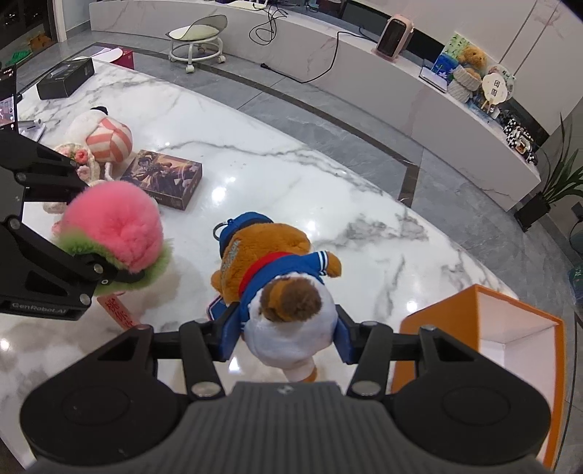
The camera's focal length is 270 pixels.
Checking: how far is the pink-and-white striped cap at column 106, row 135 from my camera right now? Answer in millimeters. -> Around 247 millimeters.
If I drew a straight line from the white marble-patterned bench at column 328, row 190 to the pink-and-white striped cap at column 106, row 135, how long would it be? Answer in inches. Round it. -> Roughly 11 inches in a straight line.
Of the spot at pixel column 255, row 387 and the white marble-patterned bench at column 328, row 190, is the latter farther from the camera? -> yes
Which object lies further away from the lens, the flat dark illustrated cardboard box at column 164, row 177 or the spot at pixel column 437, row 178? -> The spot at pixel column 437, row 178 is the more distant one.
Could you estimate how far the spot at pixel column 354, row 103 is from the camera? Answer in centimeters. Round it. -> Maybe 120 centimeters.
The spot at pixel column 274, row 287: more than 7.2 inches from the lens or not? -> no
